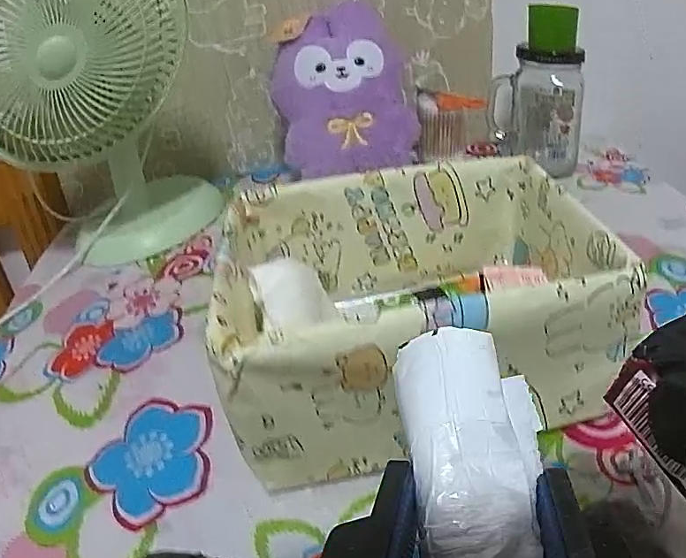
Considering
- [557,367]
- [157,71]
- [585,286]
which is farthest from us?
[157,71]

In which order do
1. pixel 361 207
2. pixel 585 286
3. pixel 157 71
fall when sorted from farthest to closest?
pixel 157 71 → pixel 361 207 → pixel 585 286

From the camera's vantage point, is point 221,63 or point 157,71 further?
point 221,63

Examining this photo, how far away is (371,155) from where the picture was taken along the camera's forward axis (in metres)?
0.52

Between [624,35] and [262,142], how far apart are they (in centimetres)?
48.2

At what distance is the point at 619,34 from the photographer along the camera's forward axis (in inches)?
23.29

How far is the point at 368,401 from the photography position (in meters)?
0.23

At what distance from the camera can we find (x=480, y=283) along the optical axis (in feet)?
1.04

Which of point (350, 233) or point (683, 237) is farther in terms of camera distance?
point (683, 237)

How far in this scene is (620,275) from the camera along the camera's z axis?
215 mm

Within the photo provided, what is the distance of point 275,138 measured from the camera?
2.128 feet

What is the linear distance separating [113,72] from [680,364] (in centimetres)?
42.9

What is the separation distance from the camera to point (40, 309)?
46.1cm

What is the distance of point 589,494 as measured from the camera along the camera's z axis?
228 mm

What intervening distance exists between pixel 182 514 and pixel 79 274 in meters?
0.33

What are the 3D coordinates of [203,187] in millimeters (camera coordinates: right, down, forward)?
(-157, -102, 585)

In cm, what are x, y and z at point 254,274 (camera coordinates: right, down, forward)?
(-4.7, -0.3, 28.6)

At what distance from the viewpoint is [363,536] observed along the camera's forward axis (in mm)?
87

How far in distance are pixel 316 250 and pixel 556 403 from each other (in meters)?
0.18

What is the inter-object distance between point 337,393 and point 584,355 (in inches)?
4.57

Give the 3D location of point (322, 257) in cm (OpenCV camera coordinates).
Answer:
(-1.4, -1.4, 35.5)

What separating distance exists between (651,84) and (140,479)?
0.74 m

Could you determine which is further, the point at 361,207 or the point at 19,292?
the point at 19,292
